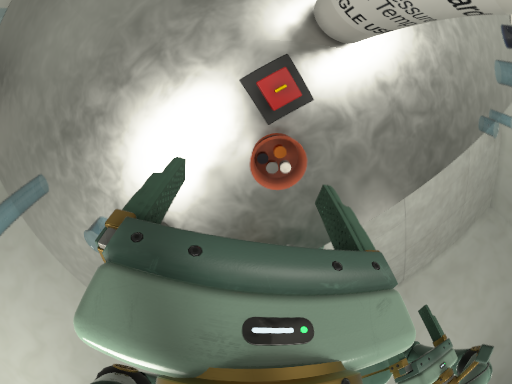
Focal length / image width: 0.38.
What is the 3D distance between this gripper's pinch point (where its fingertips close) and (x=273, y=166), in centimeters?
19.5

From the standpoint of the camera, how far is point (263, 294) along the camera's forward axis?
50 mm

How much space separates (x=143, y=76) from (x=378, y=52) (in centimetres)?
44.0

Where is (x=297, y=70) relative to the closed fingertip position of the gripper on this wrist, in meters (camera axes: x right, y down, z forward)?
(0.067, -0.185, 0.109)

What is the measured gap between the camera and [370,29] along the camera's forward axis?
0.157 meters

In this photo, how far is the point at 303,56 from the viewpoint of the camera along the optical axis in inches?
10.38

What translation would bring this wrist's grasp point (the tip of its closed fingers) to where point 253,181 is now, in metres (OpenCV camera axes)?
(-0.004, -0.012, 0.222)

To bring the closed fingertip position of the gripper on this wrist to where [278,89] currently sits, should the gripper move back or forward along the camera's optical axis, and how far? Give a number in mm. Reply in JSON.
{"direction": "forward", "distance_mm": 99}

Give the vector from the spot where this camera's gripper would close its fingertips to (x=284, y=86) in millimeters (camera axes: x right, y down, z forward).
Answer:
(42, -144, 96)

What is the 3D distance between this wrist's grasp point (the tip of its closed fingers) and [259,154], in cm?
18.7

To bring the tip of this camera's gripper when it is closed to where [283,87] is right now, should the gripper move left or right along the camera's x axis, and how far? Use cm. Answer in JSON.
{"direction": "right", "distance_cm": 4.1}

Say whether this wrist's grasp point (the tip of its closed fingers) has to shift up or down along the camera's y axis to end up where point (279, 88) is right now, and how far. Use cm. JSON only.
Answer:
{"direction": "up", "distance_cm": 14.1}

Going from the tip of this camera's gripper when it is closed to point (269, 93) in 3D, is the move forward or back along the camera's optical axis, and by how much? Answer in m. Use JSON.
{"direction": "forward", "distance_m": 0.110}

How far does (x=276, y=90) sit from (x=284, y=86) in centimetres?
1.3

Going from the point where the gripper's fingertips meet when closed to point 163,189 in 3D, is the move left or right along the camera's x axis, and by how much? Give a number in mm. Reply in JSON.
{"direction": "left", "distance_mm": 52}

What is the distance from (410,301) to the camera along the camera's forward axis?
188.9 cm

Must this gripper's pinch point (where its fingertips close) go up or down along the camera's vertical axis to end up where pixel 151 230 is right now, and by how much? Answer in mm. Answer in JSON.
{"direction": "down", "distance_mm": 21}

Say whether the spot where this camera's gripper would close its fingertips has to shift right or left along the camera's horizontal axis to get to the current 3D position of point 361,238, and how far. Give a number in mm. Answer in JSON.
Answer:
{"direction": "right", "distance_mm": 63}

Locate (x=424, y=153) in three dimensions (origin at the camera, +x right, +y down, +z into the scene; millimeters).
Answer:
(422, -96, 349)
